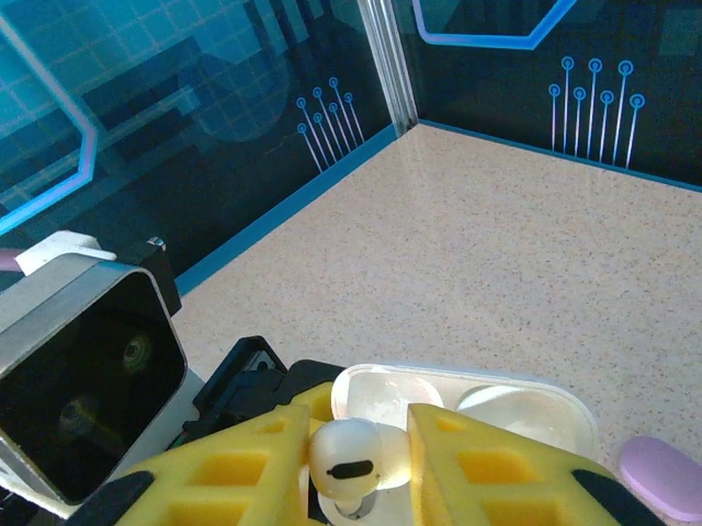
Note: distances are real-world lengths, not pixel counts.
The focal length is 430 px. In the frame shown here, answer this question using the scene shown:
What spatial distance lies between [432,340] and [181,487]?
0.432 metres

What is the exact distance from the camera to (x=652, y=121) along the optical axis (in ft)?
1.706

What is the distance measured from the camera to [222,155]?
2.310 ft

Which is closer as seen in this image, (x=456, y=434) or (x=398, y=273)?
(x=456, y=434)

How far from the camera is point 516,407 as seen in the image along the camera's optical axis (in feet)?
0.297

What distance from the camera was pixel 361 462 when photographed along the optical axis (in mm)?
79

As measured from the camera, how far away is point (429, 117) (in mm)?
846

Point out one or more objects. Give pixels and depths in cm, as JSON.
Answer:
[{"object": "white earbud", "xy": [349, 462], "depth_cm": 7.9}]

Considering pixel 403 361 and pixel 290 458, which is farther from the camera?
pixel 403 361

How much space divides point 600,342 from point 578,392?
6.0 centimetres

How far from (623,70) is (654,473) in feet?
1.477

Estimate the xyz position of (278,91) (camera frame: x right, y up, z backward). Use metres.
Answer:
(-0.125, 0.295, -0.716)

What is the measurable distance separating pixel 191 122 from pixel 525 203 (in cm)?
50.6

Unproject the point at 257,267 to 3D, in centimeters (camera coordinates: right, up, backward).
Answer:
(-14.8, -0.1, -66.8)

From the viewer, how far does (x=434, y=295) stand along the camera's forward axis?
518mm

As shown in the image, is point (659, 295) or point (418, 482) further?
point (659, 295)

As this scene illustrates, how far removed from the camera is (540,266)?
49.7cm

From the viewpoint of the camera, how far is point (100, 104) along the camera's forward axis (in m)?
0.577
